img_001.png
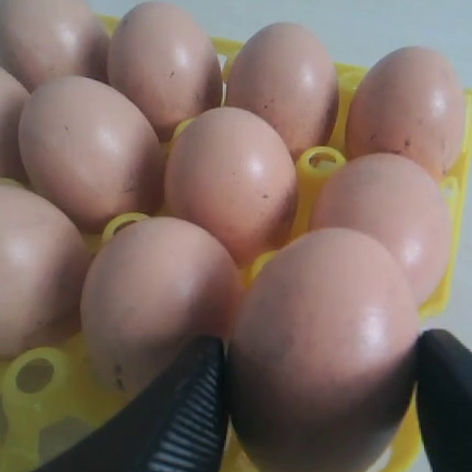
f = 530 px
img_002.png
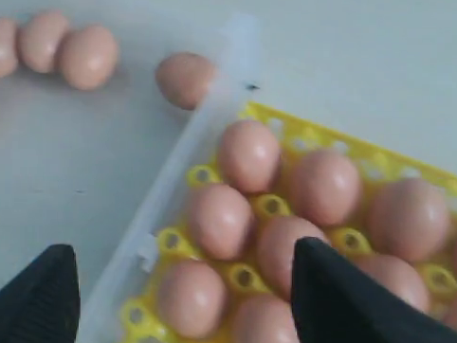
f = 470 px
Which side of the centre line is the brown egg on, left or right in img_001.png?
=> Right.
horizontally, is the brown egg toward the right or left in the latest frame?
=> Right.
